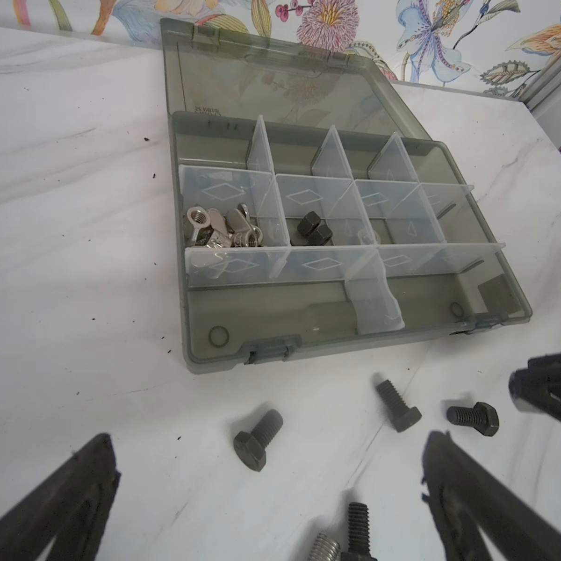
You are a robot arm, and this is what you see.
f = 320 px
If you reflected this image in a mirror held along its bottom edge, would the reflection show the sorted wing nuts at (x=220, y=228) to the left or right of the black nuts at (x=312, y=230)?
left

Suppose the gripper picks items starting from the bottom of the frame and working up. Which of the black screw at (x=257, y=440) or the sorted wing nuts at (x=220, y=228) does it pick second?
the sorted wing nuts

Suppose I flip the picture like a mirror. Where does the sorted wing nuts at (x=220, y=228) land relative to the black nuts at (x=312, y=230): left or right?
right

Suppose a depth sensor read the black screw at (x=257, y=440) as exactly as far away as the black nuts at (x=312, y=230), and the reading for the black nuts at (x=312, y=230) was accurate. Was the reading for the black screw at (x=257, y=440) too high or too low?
too high

